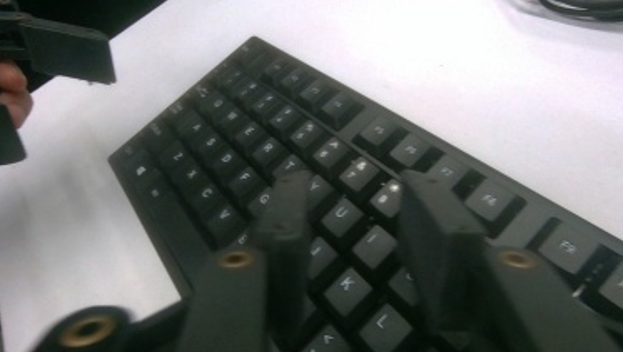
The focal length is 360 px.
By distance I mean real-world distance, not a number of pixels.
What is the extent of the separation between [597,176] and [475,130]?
0.053m

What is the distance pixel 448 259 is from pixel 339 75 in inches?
7.07

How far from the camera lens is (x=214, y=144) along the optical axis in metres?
0.200

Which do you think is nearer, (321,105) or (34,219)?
(321,105)

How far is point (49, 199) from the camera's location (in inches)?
10.01

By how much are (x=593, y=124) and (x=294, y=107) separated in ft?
0.463

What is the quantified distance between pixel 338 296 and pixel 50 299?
172 millimetres

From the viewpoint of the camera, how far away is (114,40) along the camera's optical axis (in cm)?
36.5

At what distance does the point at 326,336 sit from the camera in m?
0.125

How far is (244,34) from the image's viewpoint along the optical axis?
0.294 metres

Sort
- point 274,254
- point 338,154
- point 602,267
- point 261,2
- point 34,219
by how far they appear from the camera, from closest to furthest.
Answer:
1. point 274,254
2. point 602,267
3. point 338,154
4. point 34,219
5. point 261,2

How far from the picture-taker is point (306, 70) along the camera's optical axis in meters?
0.208

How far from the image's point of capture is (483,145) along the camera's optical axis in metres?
0.168

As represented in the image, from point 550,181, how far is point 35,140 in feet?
1.192

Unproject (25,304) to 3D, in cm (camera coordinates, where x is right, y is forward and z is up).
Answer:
(-16.0, 20.8, -7.2)

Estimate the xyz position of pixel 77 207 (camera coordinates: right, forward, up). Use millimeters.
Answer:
(-152, 240, -21)

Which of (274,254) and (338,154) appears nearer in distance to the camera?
(274,254)

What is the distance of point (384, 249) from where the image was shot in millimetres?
133

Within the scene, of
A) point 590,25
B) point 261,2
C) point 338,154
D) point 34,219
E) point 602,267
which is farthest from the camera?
point 261,2

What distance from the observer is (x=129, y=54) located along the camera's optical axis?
1.110 ft

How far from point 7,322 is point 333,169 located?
200mm

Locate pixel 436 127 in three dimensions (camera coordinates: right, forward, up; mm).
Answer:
(64, 183, 25)
